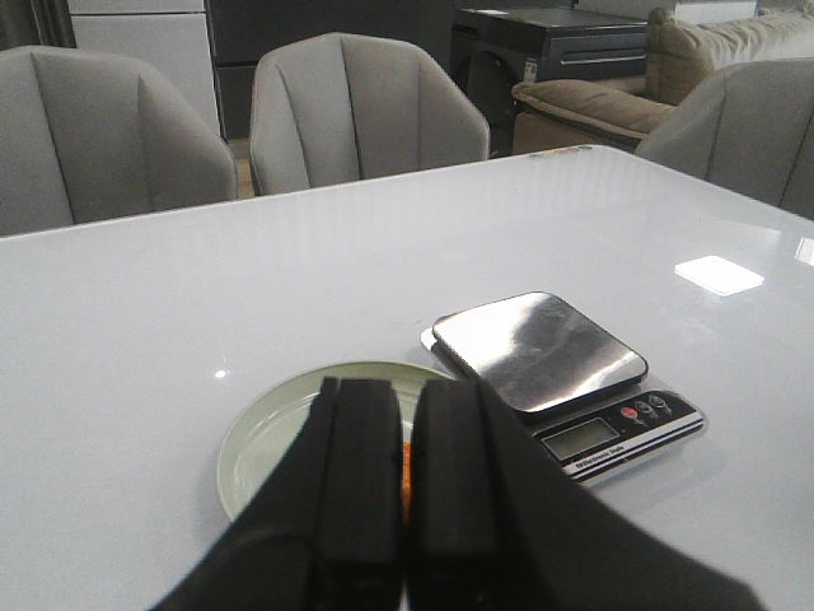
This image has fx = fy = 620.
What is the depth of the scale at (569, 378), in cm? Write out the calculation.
Actual size ≈ 19.3 cm
Edges: (481, 306), (651, 457)
Apparent size = √((651 − 481)² + (457 − 306)²) = 227 px
Distance from the camera = focal length × actual size ÷ apparent size = 620 × 19.3 ÷ 227 = 52.7 cm
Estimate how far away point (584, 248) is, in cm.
77.0
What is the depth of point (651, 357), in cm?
57.4
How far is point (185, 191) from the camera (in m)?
1.062
